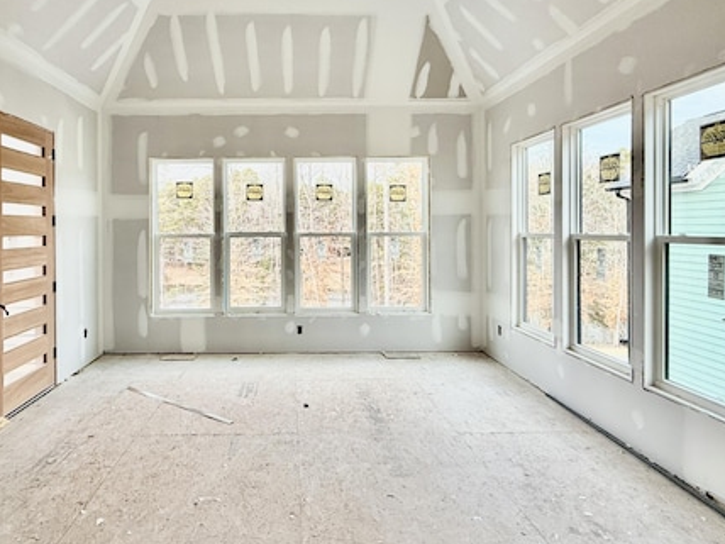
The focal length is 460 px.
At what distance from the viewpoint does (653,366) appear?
131 inches

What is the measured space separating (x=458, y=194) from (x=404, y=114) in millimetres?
1133

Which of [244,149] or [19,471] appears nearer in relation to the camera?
[19,471]

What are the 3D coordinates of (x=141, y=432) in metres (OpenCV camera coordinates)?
(-1.63, 1.16, 3.33)

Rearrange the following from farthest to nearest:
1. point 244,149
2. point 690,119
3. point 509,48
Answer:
point 244,149, point 509,48, point 690,119

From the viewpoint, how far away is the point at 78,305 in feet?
14.8

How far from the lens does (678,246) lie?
316 cm

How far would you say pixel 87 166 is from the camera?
4521 mm

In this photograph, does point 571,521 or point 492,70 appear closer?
point 571,521

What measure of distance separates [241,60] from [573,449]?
4478 mm

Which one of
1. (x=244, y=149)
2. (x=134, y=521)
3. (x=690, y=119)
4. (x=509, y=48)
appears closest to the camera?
(x=134, y=521)

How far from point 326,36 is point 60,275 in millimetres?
3571

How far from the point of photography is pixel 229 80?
4.78m

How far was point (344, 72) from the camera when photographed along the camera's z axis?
16.1ft

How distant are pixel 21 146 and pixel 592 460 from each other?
4.78m

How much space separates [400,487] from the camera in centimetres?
288

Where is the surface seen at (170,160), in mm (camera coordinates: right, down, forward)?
(-2248, -1307, 5006)

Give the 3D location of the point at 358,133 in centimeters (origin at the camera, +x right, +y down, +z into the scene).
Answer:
(-7, -165, 532)

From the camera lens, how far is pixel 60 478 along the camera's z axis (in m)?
2.69

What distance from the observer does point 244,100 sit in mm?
4993

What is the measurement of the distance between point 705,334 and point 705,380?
259 mm

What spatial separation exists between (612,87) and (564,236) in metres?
1.22

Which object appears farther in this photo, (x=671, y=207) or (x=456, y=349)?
(x=456, y=349)
